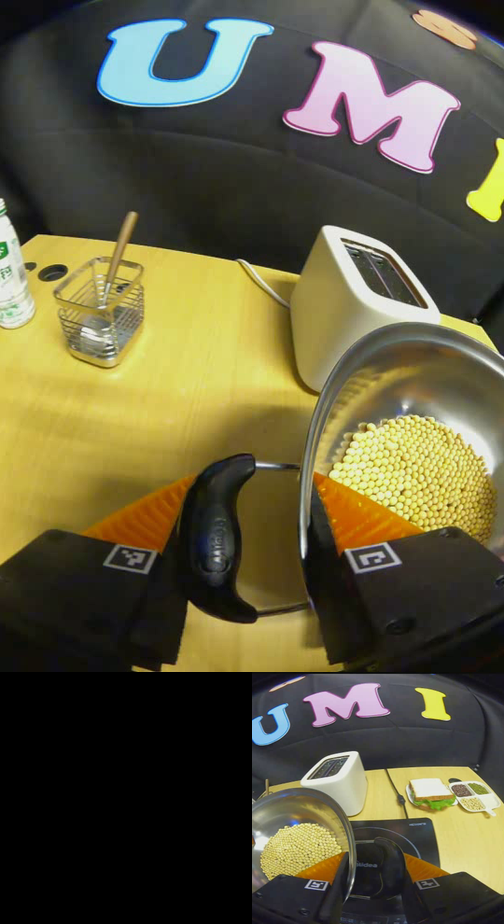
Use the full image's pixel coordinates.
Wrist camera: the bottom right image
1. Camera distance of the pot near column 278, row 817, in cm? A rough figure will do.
20
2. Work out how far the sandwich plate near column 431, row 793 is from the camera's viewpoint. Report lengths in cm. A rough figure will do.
31
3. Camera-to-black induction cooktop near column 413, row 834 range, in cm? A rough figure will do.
23
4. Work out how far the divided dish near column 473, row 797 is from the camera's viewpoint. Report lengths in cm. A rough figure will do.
32
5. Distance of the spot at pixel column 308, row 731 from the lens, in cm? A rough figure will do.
50
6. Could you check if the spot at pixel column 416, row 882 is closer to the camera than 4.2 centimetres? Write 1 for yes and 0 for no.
0
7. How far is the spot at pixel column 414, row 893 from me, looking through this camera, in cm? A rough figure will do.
6
